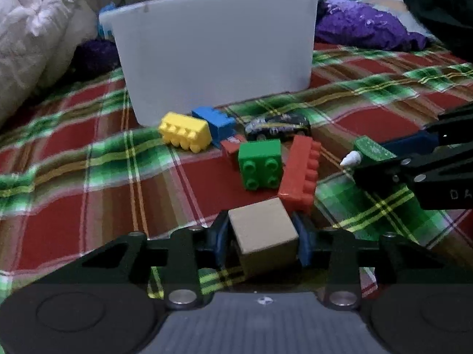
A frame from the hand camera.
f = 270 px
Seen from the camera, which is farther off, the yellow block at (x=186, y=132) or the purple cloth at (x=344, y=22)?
The purple cloth

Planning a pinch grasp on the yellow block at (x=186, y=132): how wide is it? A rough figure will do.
Around 3cm

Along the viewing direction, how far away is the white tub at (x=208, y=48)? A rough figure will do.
Around 28cm

